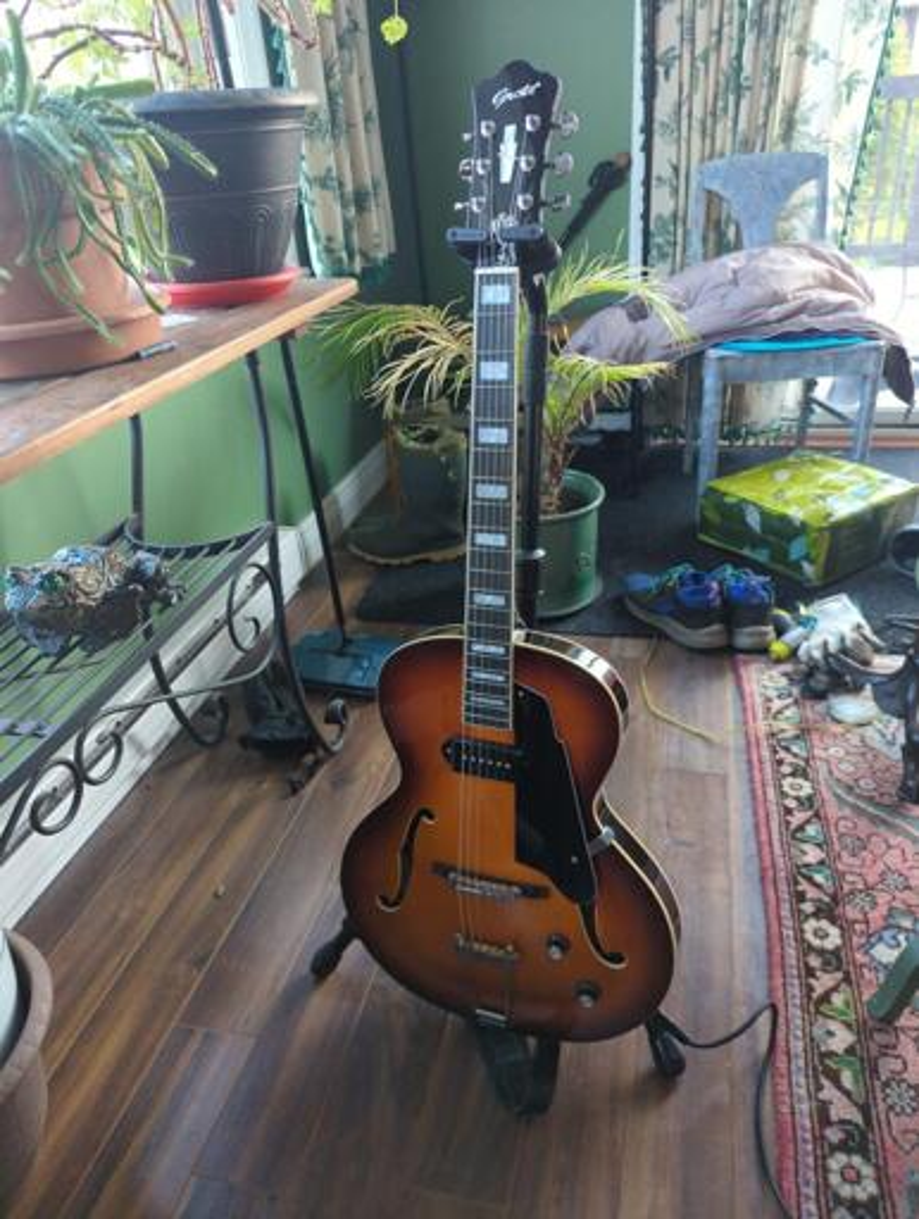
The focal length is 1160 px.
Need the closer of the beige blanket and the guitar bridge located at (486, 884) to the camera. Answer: The guitar bridge is closer.
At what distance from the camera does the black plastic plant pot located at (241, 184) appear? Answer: 1.43 metres, roughly.
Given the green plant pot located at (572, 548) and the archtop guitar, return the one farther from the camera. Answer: The more distant is the green plant pot.
